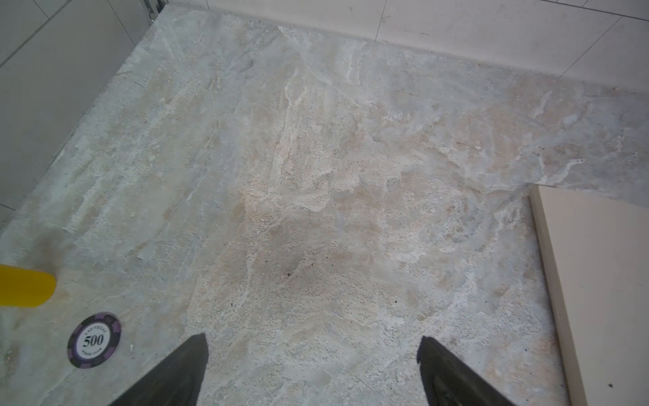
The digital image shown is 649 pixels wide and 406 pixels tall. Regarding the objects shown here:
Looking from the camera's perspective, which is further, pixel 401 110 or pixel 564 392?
pixel 401 110

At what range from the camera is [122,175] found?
0.833 feet

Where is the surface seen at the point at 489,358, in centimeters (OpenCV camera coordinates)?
(16.3, 12.5, 20.9)

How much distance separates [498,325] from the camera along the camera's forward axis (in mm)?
220

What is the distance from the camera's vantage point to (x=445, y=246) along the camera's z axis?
0.809ft

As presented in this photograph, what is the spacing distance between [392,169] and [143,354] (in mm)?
308

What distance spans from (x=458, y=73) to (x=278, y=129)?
30.4 centimetres

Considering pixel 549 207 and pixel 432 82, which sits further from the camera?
pixel 432 82

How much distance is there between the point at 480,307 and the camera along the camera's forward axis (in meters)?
0.23

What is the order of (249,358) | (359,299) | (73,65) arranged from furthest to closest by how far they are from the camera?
(73,65), (359,299), (249,358)

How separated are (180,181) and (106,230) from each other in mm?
82

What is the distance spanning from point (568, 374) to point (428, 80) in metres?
0.36

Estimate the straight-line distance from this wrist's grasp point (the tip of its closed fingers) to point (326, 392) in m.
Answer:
0.13

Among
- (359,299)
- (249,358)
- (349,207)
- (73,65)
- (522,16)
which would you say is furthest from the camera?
(522,16)

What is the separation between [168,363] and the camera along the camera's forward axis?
7.3cm

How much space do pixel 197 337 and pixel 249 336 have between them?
13.0cm

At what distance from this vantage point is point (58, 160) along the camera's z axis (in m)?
0.26

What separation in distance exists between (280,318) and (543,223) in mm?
316

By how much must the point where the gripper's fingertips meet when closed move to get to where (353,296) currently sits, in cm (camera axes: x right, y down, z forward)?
(3.9, 2.5, 12.8)

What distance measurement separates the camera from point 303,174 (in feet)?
0.89

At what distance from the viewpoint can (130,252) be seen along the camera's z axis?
0.733 ft

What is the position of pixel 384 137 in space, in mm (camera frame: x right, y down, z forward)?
(92, -96, 300)

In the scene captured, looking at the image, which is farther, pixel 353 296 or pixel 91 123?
pixel 91 123

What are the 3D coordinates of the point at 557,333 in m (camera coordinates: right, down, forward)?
(0.239, 0.108, 0.221)

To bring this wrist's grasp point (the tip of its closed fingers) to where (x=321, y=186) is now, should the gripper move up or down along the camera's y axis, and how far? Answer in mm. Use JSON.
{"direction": "up", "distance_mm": 81}

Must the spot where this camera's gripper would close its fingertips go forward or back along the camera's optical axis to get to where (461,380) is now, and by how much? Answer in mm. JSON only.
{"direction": "back", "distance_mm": 27}

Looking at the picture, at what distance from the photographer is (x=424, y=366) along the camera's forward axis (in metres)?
0.09
